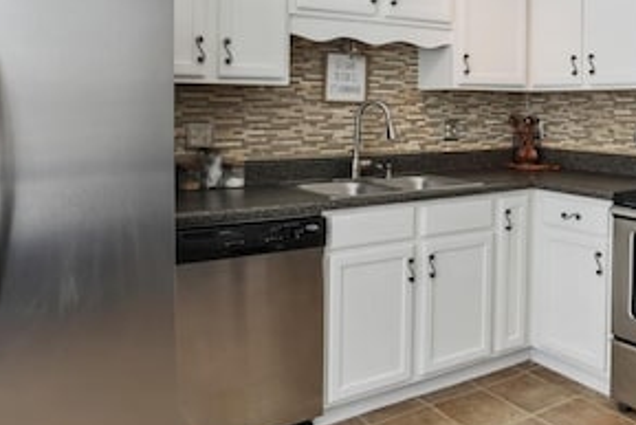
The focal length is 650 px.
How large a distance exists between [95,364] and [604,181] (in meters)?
2.39

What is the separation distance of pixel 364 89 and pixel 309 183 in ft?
1.92

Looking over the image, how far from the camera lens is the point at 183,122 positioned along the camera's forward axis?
2880mm

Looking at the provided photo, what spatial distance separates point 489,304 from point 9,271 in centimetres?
205

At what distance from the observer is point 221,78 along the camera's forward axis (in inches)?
103

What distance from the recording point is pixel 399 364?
2862mm

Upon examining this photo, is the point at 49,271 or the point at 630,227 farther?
the point at 630,227

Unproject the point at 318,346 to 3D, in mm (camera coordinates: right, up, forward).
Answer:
(13, -504, 2651)

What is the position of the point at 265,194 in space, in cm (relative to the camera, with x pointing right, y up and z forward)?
(-21, 8, 275)

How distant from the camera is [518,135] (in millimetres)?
3840

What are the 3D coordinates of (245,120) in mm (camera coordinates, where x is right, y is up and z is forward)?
(-326, 435, 3024)

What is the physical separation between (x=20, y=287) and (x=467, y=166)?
254 cm

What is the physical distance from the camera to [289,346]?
2.59 metres

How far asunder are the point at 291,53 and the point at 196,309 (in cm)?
135

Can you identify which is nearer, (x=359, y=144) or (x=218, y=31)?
(x=218, y=31)

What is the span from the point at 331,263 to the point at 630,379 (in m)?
1.34

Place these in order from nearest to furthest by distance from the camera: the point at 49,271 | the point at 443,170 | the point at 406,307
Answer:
1. the point at 49,271
2. the point at 406,307
3. the point at 443,170

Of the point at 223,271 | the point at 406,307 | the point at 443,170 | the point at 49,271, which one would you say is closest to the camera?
the point at 49,271

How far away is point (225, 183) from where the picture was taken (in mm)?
2895

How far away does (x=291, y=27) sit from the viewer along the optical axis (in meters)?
2.75

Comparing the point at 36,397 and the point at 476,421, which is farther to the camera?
the point at 476,421

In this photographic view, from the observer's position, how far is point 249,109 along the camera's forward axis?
303cm

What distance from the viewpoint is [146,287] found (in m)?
2.00
